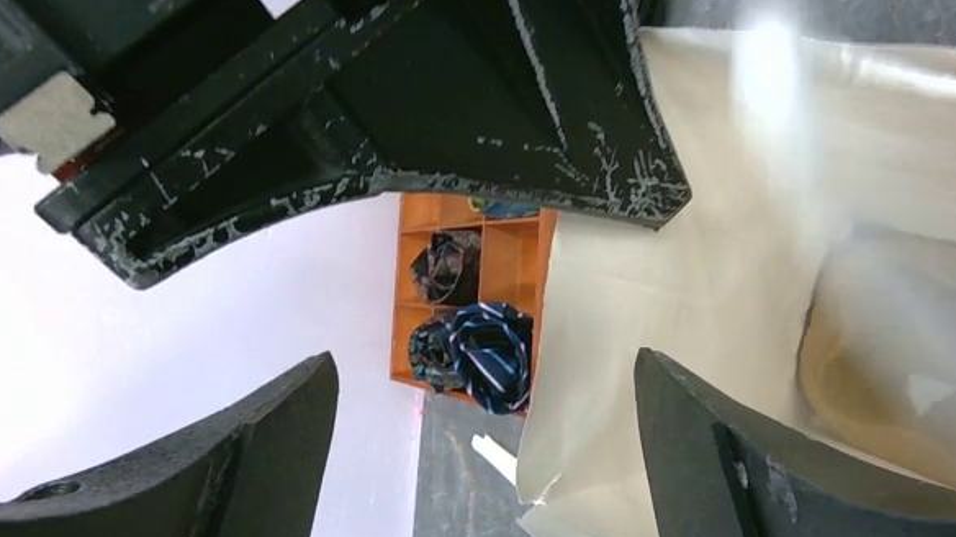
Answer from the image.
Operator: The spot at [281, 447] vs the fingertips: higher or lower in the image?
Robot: lower
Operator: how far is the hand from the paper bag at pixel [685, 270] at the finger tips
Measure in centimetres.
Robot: 5.7
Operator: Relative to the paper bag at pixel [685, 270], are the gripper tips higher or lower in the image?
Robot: lower
